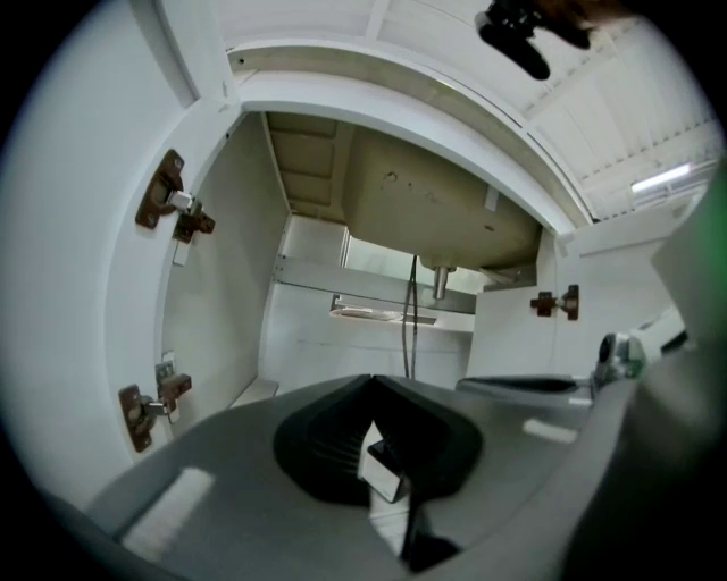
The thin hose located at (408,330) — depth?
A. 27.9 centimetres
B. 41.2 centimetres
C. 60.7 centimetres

C. 60.7 centimetres

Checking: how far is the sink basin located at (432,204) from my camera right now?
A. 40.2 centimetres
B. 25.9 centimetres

B. 25.9 centimetres

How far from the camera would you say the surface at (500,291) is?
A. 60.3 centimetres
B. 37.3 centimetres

B. 37.3 centimetres

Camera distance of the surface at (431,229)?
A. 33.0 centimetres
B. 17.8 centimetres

A. 33.0 centimetres

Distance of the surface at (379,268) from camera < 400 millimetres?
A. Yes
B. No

B. No

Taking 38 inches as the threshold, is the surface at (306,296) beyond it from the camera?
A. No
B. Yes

A. No

